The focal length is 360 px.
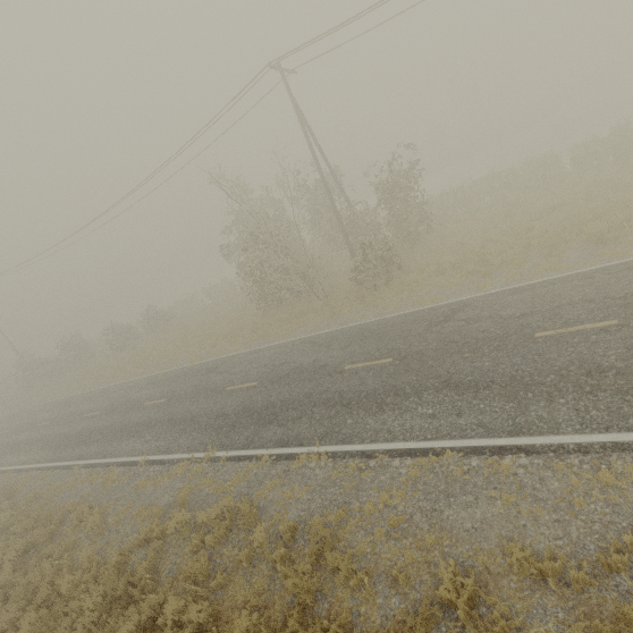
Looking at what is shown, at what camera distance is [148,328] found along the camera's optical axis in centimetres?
3418

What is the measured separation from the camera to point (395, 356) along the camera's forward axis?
12.1 meters

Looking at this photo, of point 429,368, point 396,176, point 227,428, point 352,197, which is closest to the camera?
point 429,368

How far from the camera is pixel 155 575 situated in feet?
27.6

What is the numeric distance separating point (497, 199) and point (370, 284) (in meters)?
10.9

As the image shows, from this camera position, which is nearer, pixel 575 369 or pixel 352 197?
pixel 575 369

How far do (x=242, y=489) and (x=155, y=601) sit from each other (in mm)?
3027

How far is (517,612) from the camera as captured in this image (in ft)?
17.0

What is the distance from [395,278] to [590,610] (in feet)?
51.7

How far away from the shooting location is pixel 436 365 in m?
10.7

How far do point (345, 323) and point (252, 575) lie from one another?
36.6ft

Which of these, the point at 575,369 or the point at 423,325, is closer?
the point at 575,369

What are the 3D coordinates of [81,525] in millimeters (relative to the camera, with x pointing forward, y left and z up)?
(11294, 7531, -6688)

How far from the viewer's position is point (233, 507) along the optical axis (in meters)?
8.98

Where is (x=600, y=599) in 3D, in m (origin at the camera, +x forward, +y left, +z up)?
(4.55, -3.54, -3.54)

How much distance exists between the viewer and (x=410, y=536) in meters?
6.80

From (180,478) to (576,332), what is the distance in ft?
40.3

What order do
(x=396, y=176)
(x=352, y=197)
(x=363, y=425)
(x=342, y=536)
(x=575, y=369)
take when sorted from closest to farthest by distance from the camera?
(x=342, y=536)
(x=575, y=369)
(x=363, y=425)
(x=396, y=176)
(x=352, y=197)

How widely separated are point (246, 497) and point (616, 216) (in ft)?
56.3

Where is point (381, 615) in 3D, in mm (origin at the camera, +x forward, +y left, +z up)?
(5870, -1059, -4892)

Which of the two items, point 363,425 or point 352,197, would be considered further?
point 352,197

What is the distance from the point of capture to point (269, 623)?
6.58m
